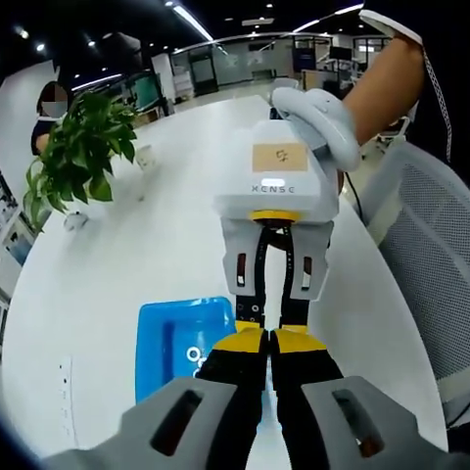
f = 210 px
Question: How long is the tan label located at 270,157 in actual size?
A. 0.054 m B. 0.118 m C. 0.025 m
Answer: C

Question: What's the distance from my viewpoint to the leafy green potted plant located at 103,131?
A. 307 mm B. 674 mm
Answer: A

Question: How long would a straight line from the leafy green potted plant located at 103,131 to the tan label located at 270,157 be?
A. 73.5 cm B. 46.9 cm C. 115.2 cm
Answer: B

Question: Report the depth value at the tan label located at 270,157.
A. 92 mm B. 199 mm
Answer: A

